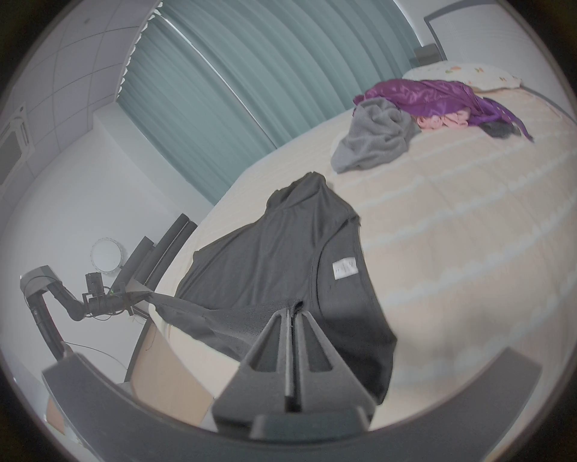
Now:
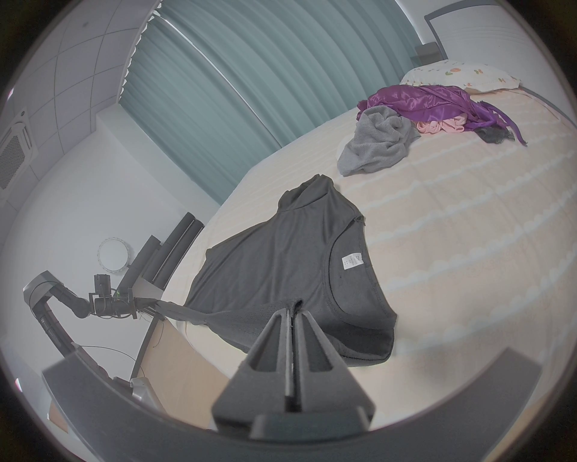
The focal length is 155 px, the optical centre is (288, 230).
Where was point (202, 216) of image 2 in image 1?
[196, 218]
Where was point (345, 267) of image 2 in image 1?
[336, 275]
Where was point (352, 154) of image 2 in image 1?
[347, 149]
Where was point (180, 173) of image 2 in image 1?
[175, 173]
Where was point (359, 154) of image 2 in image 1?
[355, 149]
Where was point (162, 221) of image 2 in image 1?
[156, 222]
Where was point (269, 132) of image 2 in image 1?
[265, 133]
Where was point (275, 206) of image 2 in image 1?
[264, 206]
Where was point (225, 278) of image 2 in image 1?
[208, 283]
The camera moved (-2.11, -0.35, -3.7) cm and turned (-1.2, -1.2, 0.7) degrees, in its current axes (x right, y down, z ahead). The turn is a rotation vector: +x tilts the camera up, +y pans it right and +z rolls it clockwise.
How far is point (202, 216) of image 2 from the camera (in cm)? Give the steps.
Same point in image 1: (196, 218)
Lens distortion: too large to triangulate
Estimated depth ≈ 241.1 cm
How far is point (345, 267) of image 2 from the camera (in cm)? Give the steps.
Same point in image 1: (336, 275)
Lens distortion: small
Corrected for the turn = (336, 275) rotated by (1.2, 1.2, -0.7) degrees = (340, 271)
Shift in x = 340 - 345 = -5 px, too small to triangulate
Estimated depth ≈ 22.6 cm
